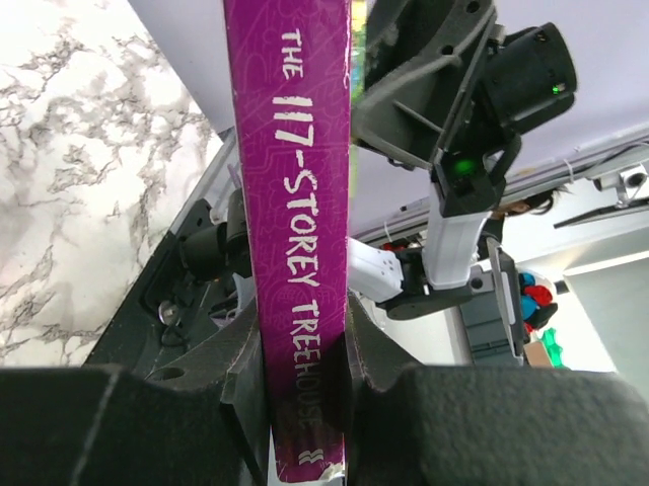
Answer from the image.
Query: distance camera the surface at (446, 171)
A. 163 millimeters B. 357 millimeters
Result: B
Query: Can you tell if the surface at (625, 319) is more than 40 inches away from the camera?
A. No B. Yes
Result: B
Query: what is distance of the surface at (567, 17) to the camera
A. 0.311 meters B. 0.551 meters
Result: B
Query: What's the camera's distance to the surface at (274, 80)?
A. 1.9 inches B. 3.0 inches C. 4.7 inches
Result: B
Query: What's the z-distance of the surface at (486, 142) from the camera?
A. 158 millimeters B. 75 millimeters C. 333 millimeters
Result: C
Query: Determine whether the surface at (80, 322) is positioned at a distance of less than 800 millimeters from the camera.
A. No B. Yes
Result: B
